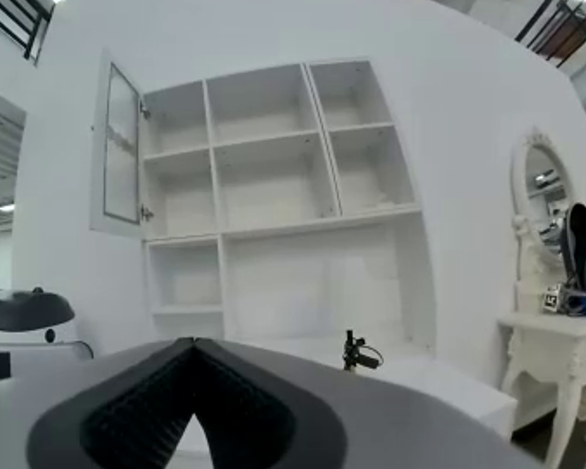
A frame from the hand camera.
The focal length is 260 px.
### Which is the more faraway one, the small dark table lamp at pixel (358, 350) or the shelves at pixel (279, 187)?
It would be the shelves.

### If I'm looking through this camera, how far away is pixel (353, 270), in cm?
I'd say 118.2 cm.

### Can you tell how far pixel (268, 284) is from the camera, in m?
About 1.143 m from the camera.

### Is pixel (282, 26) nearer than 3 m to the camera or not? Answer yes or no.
Yes.

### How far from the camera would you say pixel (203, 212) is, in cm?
Pixel (203, 212) sits about 112.5 cm away.

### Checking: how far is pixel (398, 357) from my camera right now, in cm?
About 98.5 cm.

